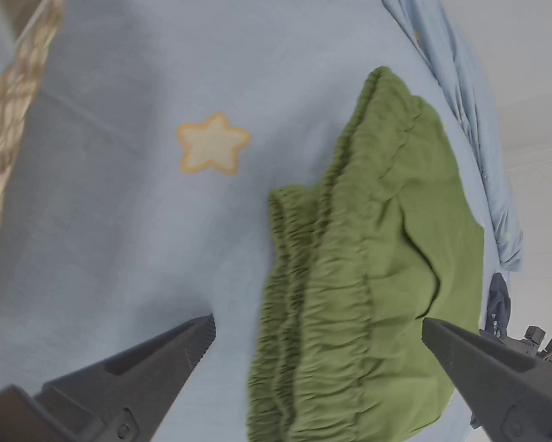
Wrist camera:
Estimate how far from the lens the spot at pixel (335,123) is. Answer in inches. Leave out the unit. 6.2
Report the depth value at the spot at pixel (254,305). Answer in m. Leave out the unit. 0.109
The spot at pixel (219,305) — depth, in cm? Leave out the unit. 10.1
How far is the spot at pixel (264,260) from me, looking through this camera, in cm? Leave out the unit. 11.5
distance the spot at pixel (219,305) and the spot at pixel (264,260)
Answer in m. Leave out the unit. 0.032
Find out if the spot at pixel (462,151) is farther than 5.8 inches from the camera yes
